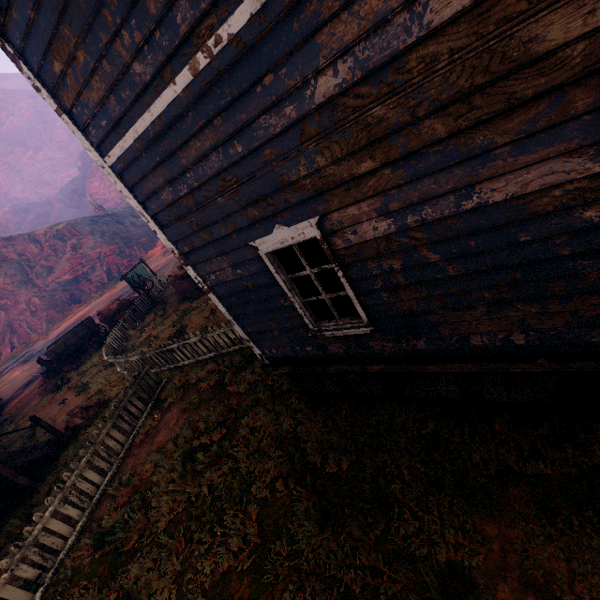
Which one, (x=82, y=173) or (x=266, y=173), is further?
(x=82, y=173)

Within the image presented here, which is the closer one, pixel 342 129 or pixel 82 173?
pixel 342 129

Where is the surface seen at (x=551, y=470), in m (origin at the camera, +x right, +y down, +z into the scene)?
(2.88, 1.95, 3.43)

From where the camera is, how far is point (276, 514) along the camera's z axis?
15.0 ft

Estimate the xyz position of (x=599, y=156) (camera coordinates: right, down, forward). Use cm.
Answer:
(203, -97, 203)

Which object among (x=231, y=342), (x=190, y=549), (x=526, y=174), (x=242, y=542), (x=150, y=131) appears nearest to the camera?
(x=526, y=174)

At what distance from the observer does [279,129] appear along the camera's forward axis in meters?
2.74

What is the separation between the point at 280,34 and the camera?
7.48 ft

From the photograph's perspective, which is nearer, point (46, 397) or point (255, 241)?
point (255, 241)

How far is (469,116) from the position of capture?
2160 millimetres

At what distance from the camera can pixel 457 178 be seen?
8.04 feet

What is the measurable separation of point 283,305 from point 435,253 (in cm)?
220

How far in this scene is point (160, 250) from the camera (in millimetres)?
38906

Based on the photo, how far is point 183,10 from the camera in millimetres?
2432

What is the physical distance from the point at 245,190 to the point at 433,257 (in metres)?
2.12

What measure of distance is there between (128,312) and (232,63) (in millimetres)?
16957

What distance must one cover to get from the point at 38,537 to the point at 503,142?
9.38 meters

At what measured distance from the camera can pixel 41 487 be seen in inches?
334

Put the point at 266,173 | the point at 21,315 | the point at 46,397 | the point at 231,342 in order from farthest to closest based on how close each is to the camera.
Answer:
the point at 21,315 > the point at 46,397 > the point at 231,342 > the point at 266,173

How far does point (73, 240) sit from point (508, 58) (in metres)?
52.7

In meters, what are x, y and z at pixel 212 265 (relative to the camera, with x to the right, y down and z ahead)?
(-1.30, -0.51, 4.45)

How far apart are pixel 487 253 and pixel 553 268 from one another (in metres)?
0.53

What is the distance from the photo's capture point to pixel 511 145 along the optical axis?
2184 millimetres
